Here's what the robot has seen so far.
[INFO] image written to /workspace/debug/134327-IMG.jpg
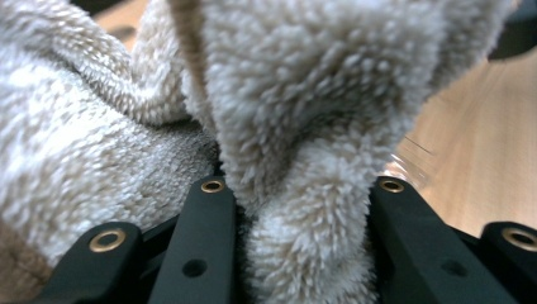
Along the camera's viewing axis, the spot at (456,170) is 8 inches out.
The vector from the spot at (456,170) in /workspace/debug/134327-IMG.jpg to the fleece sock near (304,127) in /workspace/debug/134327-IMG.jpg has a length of 7 inches.
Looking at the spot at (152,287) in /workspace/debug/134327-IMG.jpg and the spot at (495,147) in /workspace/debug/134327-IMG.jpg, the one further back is the spot at (495,147) in /workspace/debug/134327-IMG.jpg.
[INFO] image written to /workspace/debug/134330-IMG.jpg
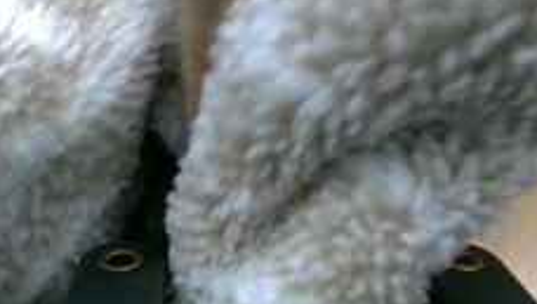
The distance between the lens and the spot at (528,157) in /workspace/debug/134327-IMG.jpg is 8 inches.
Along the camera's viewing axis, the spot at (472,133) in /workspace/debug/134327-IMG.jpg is 8 inches out.
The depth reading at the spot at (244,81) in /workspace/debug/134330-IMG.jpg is 2 inches.
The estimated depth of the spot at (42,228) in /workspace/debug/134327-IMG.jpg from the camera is 3 inches.
